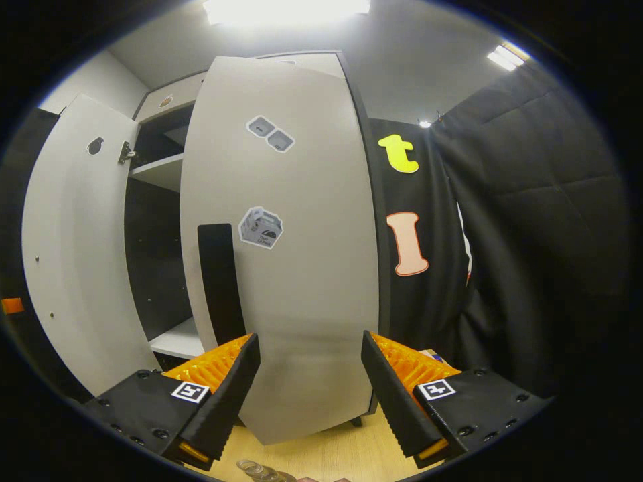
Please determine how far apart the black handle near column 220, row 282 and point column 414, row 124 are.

That's roughly 1430 millimetres.

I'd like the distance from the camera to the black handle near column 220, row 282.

The black handle near column 220, row 282 sits about 245 millimetres away.

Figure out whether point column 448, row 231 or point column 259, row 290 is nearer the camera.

point column 259, row 290

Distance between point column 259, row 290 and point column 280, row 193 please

The distance is about 156 millimetres.

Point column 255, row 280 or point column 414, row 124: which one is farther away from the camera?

Point column 414, row 124 is the more distant one.

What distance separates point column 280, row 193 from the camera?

I'd estimate 287 millimetres.

